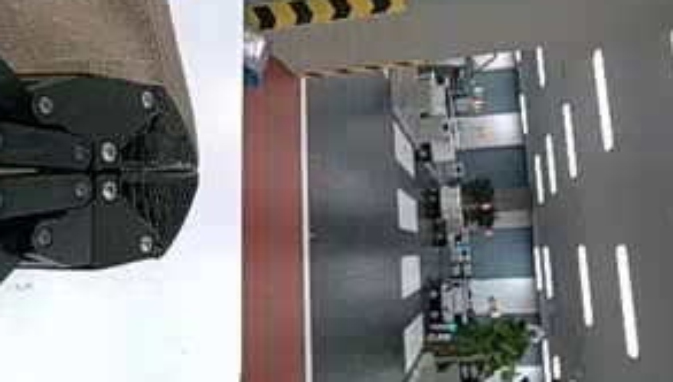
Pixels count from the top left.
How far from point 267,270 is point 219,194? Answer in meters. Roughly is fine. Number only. 2.29
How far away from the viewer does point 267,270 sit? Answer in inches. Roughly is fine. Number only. 109
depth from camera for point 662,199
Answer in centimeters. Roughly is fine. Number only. 438
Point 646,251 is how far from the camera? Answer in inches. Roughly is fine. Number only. 195
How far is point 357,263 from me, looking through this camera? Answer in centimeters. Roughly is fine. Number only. 456
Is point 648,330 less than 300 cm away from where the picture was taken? No.
